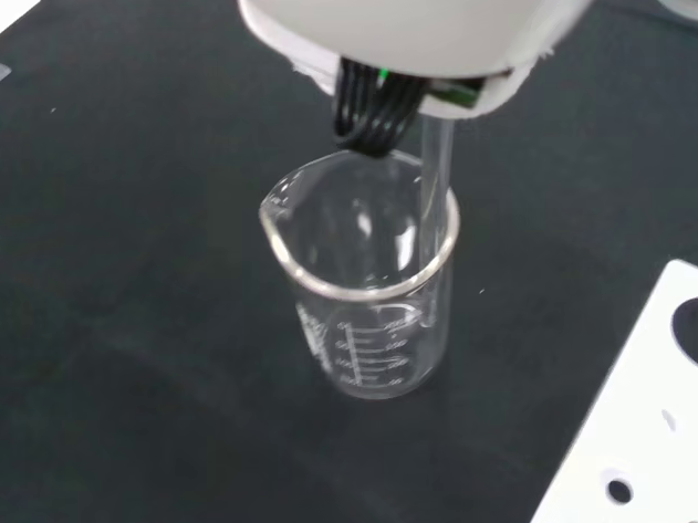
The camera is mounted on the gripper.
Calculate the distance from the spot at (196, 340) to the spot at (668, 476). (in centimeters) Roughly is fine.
21 cm
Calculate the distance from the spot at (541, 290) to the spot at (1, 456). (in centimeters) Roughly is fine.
26 cm
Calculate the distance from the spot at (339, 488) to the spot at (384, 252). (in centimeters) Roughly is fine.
10 cm
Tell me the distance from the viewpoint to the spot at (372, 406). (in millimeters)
304 mm
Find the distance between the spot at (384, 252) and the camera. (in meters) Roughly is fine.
0.29 m
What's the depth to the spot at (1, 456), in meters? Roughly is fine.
0.31 m
